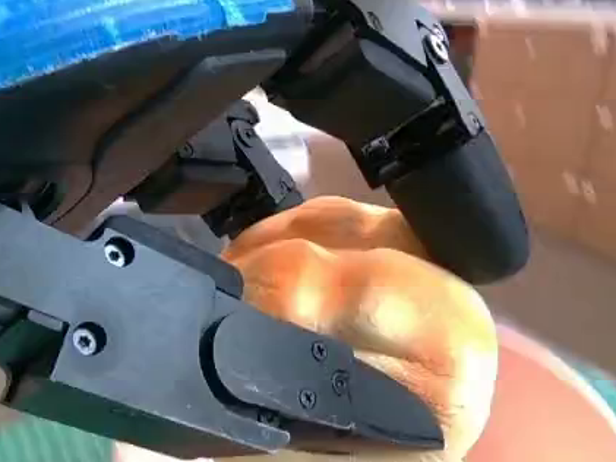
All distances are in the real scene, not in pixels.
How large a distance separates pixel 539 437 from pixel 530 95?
7.785 feet

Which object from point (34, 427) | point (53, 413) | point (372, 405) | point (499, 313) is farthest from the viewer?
point (499, 313)

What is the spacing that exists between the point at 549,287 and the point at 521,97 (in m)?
0.867

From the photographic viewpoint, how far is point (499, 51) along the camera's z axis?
99.42 inches

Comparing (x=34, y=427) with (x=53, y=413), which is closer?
(x=53, y=413)

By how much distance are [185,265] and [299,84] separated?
4.8 cm

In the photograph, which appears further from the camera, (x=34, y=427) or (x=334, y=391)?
(x=34, y=427)

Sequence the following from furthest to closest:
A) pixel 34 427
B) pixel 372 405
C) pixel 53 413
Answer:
pixel 34 427
pixel 372 405
pixel 53 413

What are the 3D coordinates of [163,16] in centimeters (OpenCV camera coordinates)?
(-1.5, -2.3, 6.1)

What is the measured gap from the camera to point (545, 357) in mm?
276

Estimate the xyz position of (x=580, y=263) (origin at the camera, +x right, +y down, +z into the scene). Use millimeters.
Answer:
(992, 121, 2164)

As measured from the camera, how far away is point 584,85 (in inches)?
86.48

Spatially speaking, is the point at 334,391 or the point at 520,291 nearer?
the point at 334,391

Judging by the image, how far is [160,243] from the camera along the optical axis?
9.0 cm

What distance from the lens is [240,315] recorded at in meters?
0.095

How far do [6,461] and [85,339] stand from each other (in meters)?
0.328

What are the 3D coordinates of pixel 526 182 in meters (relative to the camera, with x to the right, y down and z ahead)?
(0.910, -0.205, 2.476)

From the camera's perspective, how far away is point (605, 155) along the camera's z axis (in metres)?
2.159

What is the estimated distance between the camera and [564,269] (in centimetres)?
212.7

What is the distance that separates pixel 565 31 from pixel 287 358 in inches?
97.51

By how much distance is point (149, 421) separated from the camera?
8.1 cm

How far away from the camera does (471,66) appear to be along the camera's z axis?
8.728 ft

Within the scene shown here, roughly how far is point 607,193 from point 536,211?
325 mm
